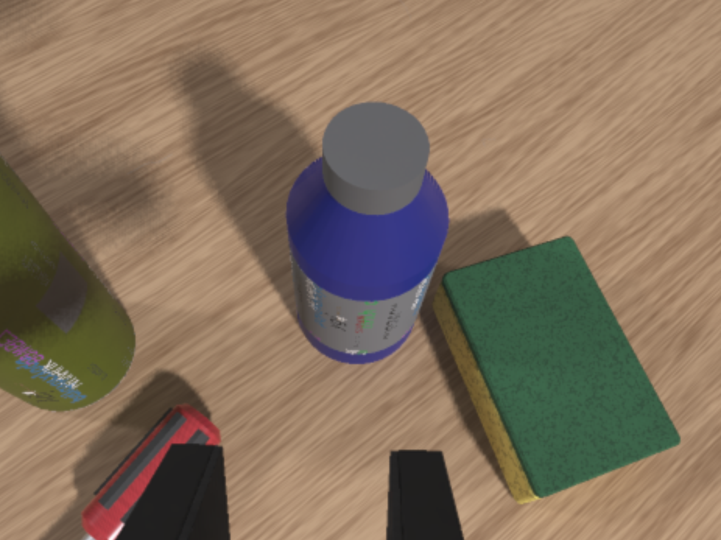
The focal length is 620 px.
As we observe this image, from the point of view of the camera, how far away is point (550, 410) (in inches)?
9.20

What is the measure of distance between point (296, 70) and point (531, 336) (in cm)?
19.3

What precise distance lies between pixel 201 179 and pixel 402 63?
12.9cm

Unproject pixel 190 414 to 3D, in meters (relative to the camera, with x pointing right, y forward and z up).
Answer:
(-0.064, 0.235, -0.055)

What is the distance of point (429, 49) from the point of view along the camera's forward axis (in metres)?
0.35

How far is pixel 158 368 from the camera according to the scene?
26.6cm

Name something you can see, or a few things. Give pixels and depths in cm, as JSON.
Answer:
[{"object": "bottle", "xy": [365, 234], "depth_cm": 18.5}, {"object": "screwdriver", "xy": [101, 523], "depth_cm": 21.6}, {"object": "sponge", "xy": [550, 369], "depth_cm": 24.1}]

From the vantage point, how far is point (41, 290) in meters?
0.18

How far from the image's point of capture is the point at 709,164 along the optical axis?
328 millimetres

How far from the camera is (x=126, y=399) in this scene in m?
0.26

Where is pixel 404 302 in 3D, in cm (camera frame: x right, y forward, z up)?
(1.5, 21.7, -1.2)

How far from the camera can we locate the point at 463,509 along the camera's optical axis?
0.809ft

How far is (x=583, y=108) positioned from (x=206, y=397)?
0.25 m

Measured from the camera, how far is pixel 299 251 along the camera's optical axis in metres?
0.20
